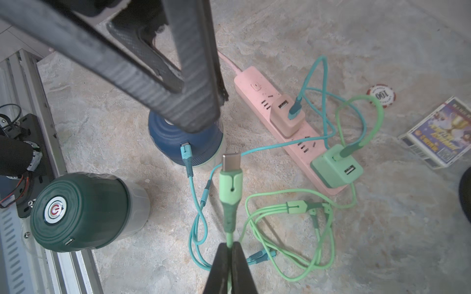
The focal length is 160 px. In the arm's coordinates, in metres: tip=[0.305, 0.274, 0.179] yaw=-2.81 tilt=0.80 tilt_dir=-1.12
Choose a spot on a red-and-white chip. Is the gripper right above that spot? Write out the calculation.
Red-and-white chip: pixel (381, 91)
Spot straight below the gripper: (242, 229)
Error right in the image ~ 0.239 m
Error up in the image ~ 0.204 m
Image right, in the arm's axes = (cos(yaw), sin(yaw)) = (cos(-2.81), sin(-2.81)) = (-0.946, -0.326)
Image up, in the arm's axes = (-sin(yaw), cos(yaw)) = (0.326, -0.946)
Move = error right * image right + error up * image up = 0.239 * (-0.946, -0.326) + 0.204 * (0.326, -0.946) = (-0.160, -0.271) m
Target = tip + move = (0.305, 0.274) + (-0.160, -0.271) = (0.145, 0.003) m
Length of the move = sqrt((-0.160)**2 + (-0.271)**2) = 0.315 m
Lined up (within 0.02 m)? 0.315 >= 0.02, so no
